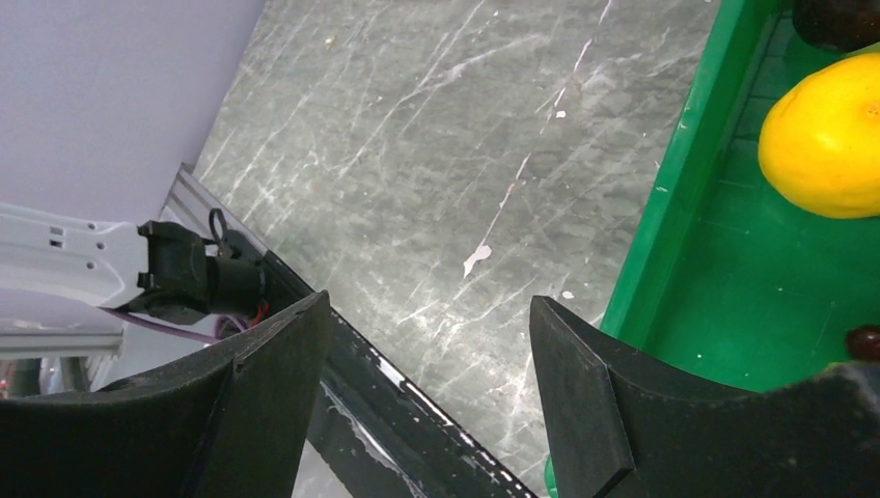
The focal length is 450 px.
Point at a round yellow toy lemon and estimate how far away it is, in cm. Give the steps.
Location: (824, 140)
Opposite edges: (818, 71), (818, 215)
Size in the image = 215 − 71 = 144 px
Real size ≈ 7.0 cm
Depth = focal length × real size / size in the image = 450 × 7.0 / 144 = 21.9 cm
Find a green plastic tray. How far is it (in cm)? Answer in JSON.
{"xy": [675, 187], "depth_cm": 24.4}
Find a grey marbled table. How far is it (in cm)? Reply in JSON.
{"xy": [435, 157], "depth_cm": 41.8}
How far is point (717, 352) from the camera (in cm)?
27.0
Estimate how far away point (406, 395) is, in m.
0.39
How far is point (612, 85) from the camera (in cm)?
33.6
